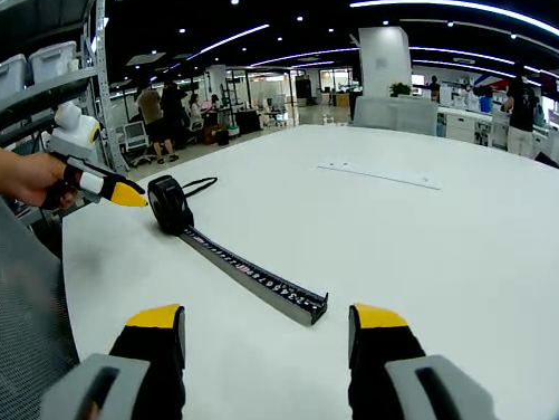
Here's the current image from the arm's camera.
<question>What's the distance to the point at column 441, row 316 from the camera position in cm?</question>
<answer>That's 16.8 centimetres.</answer>
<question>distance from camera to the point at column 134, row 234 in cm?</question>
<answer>Maybe 35.4 centimetres.</answer>
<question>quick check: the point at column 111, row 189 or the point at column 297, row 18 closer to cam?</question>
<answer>Closer: the point at column 111, row 189</answer>
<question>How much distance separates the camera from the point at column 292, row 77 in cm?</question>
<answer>501.1 centimetres or so.</answer>
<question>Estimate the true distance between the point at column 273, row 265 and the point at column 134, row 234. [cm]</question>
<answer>They're about 26.0 centimetres apart.</answer>
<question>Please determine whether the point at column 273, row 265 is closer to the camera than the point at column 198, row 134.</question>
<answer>yes</answer>
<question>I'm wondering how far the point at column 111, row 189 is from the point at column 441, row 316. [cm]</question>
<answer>That's roughly 40.0 centimetres.</answer>
